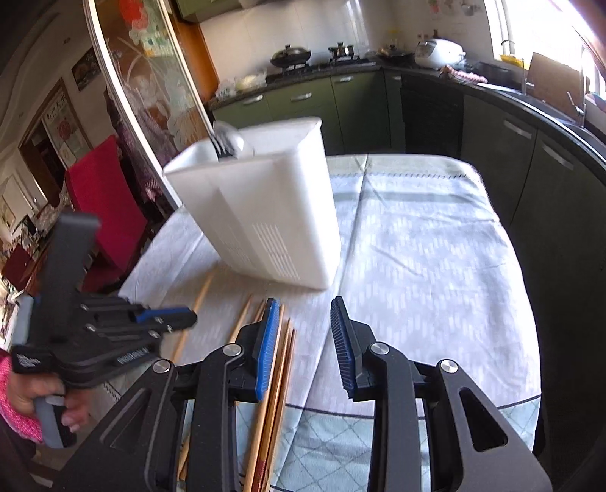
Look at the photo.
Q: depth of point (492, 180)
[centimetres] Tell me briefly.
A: Maybe 64.6 cm.
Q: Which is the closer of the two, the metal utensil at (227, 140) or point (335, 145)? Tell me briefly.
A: The metal utensil at (227, 140), by the look of it.
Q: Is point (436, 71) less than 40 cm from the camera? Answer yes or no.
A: No.
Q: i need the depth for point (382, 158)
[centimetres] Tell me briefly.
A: 39.8 cm.
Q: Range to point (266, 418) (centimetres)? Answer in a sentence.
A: Its depth is about 16.2 cm.
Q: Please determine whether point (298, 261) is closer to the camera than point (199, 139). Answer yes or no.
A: Yes.
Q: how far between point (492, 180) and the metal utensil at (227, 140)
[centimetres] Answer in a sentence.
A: They're about 94.5 cm apart.
